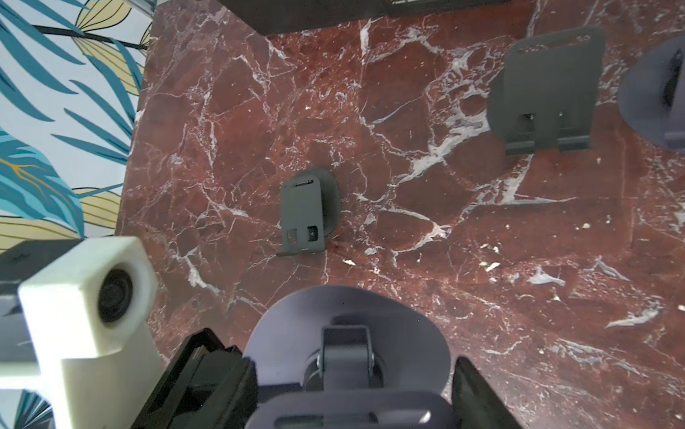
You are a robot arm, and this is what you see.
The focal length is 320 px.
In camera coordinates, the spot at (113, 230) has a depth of sixty-five centimetres.
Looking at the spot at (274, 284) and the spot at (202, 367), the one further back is the spot at (274, 284).
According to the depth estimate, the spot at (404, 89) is thirty-four centimetres from the camera.
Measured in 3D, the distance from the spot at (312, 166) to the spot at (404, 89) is fourteen centimetres.
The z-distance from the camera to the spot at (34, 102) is fifty-three centimetres.
